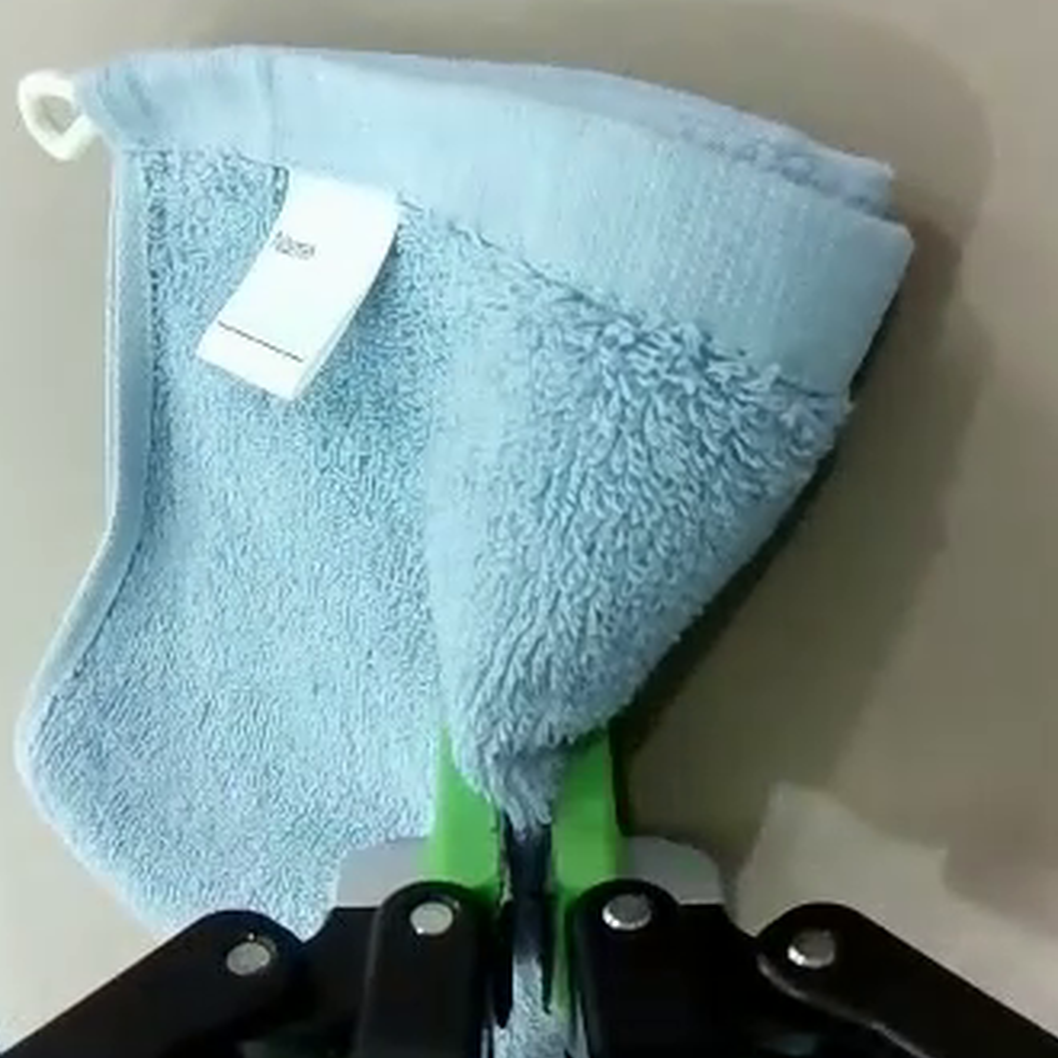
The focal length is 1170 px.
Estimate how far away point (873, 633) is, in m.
0.136
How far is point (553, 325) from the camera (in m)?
0.139
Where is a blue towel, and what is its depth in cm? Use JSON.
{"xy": [578, 395], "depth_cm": 13.6}
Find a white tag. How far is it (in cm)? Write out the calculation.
Position in the image: (280, 325)
Opposite edges: (251, 381), (353, 188)
Size in pixels = √((353 − 251)² + (381 − 188)²) = 218 px
Real size ≈ 3.5 cm
Distance = focal length × real size / size in pixels = 1170 × 3.5 / 218 = 18.8 cm
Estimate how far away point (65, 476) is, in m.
0.301
